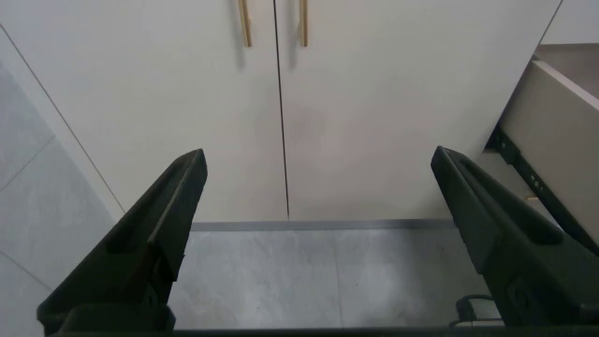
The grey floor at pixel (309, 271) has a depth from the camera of 0.768m.
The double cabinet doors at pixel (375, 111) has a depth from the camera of 0.538m.
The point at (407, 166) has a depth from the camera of 0.632m.
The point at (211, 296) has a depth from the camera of 0.726m.
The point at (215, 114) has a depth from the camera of 0.531m.
